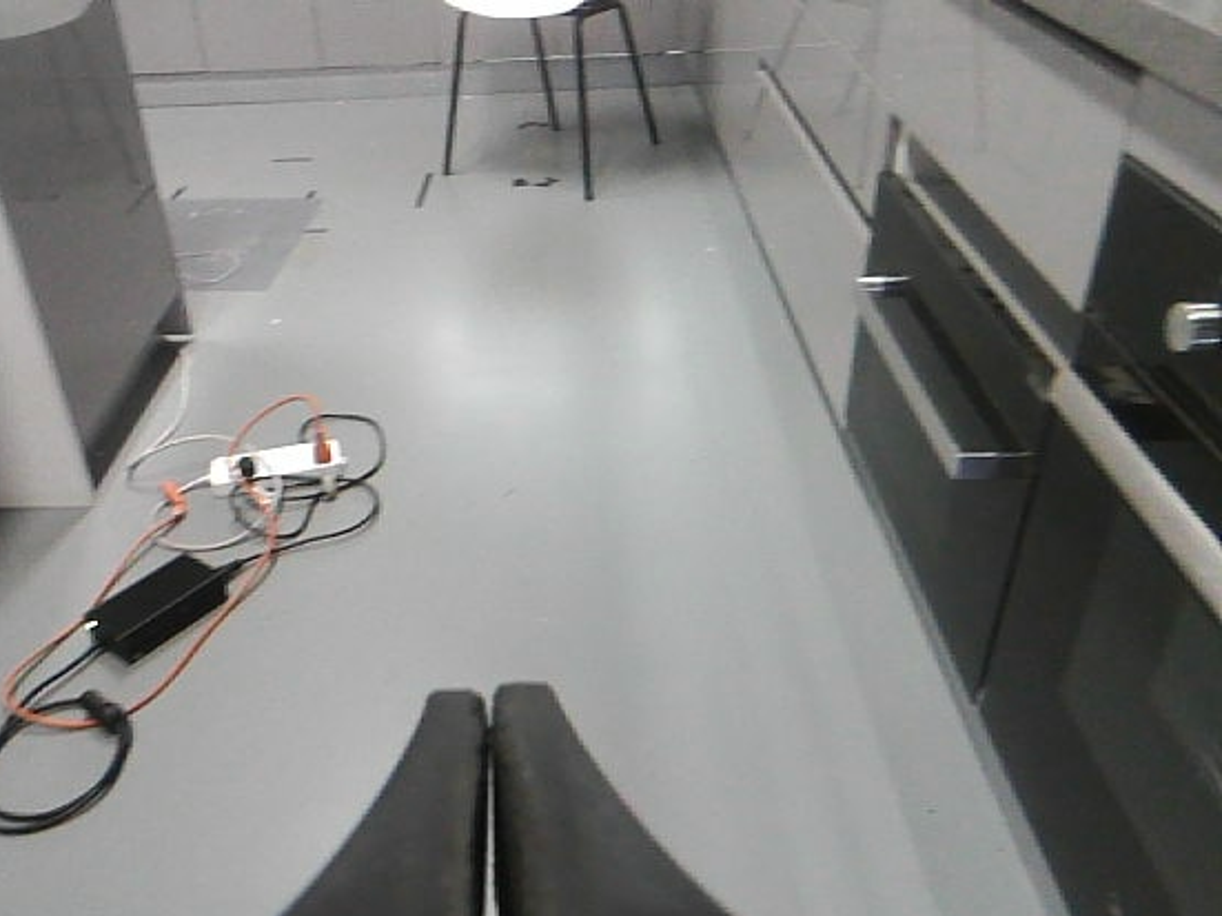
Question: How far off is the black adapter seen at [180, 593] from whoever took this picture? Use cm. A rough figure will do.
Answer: 151 centimeters

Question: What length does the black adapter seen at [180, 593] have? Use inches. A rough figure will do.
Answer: 7 inches

